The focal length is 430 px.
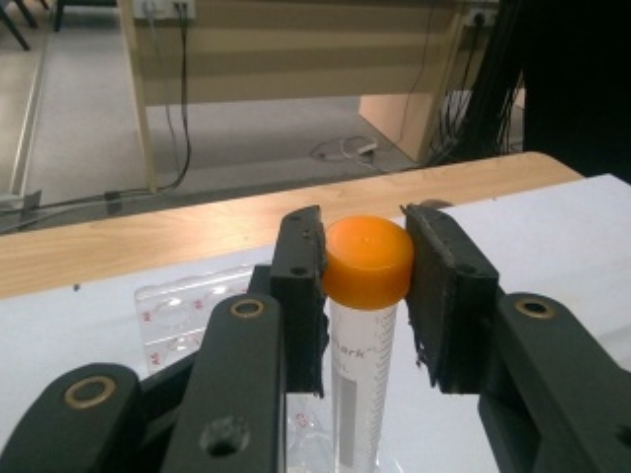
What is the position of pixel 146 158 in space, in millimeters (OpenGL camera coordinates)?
(-596, 276, -1512)

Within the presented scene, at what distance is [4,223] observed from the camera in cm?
135.1

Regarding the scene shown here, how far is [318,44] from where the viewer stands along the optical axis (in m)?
1.43

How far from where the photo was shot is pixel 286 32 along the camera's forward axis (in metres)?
1.37

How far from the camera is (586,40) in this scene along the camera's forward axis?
1116 millimetres

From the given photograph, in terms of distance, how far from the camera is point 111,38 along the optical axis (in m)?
3.03

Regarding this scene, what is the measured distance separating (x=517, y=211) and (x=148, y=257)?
1.176 ft

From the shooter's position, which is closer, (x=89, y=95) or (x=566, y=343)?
(x=566, y=343)

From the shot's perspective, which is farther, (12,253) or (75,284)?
(12,253)

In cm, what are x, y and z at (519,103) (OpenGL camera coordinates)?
(71.2, 46.4, -147.7)

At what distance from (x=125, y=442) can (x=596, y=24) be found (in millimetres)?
1395

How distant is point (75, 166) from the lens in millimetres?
1655

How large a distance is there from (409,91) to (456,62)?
0.707ft

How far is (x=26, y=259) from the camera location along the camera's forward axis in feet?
1.13

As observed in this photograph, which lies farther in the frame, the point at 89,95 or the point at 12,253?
the point at 89,95

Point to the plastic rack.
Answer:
(182,318)

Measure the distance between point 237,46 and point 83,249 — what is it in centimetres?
116.6

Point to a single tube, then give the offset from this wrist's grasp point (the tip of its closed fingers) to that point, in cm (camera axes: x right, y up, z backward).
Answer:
[365,296], offset (-0.1, -0.6, 2.2)

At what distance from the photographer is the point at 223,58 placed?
1356 millimetres
